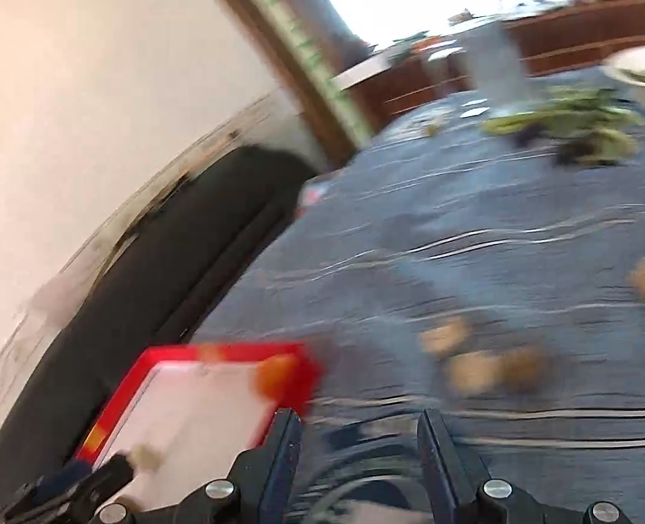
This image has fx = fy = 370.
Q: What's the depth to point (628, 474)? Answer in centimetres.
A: 9.0 centimetres
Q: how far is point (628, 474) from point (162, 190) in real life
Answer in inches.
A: 55.8 inches
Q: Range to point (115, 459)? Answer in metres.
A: 0.178 metres
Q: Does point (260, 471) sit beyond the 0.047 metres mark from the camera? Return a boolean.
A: true
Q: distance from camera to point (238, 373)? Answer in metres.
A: 0.303 metres
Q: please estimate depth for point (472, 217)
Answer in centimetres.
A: 29.7 centimetres
